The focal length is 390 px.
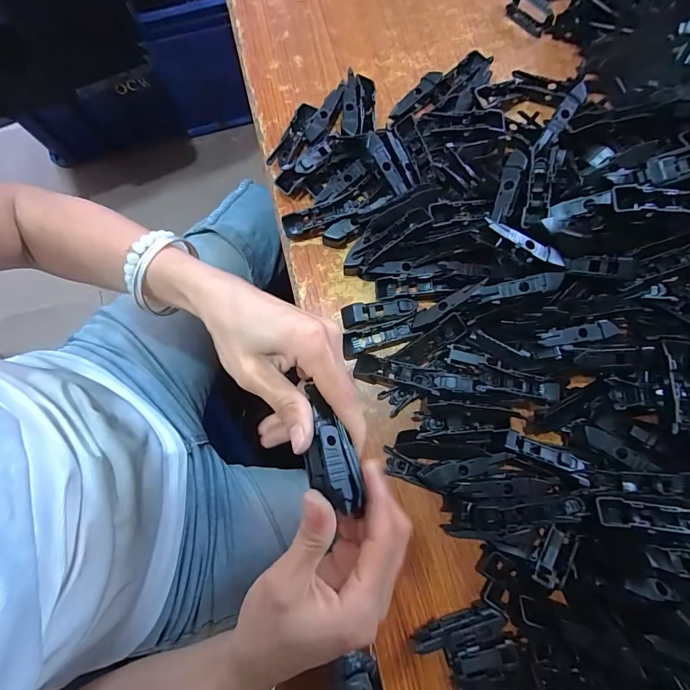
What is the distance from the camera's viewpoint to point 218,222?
0.51 m

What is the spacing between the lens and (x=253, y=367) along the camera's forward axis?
218 mm

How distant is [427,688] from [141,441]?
0.933 feet

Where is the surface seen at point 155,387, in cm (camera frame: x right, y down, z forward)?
(-20.4, 4.6, 41.7)

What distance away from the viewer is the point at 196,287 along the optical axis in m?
0.24

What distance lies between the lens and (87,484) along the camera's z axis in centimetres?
27.4

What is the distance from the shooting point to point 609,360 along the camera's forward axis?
0.28 metres

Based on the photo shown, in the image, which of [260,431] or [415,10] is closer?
[260,431]

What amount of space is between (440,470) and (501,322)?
4.74 inches

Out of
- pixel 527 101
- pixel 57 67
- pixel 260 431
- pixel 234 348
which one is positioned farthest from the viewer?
pixel 57 67

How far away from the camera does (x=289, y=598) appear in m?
0.19

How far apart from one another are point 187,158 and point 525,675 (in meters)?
1.19

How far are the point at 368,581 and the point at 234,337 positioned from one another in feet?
0.48

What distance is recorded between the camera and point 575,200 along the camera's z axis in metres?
0.29

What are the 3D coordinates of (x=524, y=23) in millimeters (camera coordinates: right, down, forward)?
(176, -315, 380)

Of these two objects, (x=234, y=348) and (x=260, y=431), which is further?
(x=260, y=431)

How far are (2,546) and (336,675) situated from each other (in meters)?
0.75

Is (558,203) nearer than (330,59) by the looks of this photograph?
Yes

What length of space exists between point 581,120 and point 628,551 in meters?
0.33

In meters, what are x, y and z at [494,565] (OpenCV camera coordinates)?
(0.112, 0.164, 0.289)

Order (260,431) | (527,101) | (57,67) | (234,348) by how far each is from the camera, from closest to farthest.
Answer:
(234,348), (260,431), (527,101), (57,67)

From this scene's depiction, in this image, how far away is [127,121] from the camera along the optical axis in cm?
91.7

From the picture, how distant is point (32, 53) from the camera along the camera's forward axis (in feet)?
1.91
